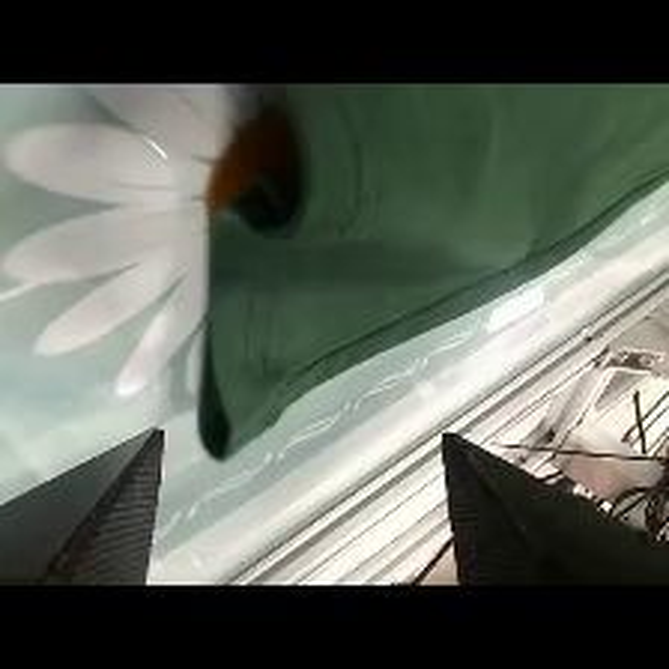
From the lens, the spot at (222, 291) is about 6.8 inches away.
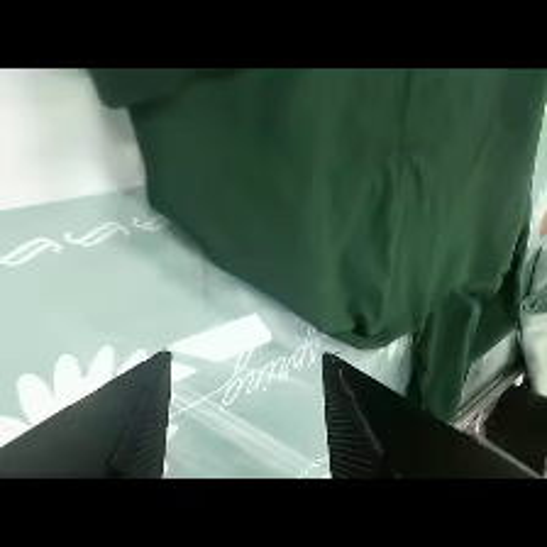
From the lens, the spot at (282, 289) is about 13.9 inches away.
